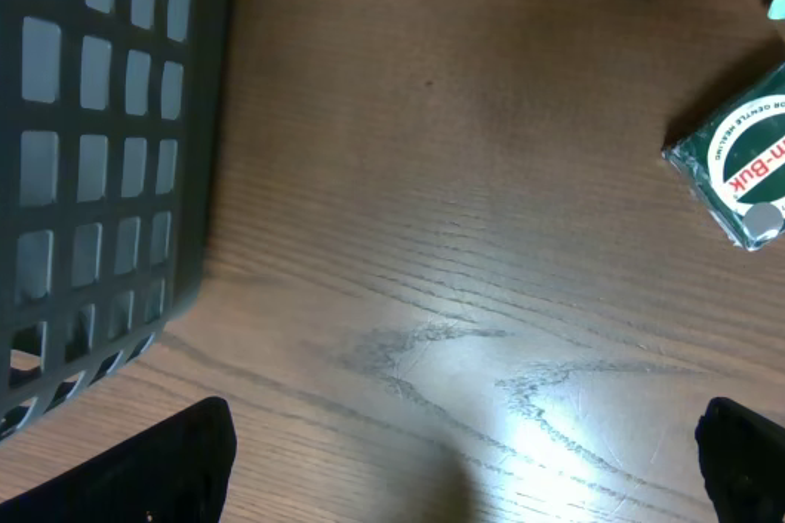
Relative to the jaws, the side-to-side position of the small green Zam-Buk box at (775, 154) is 14.2 centimeters to the right.
For the fingers to point right at the small green Zam-Buk box, the wrist-cam view says move up.
The forward offset of the small green Zam-Buk box from the gripper's fingertips along the tool axis is 14.3 centimeters.
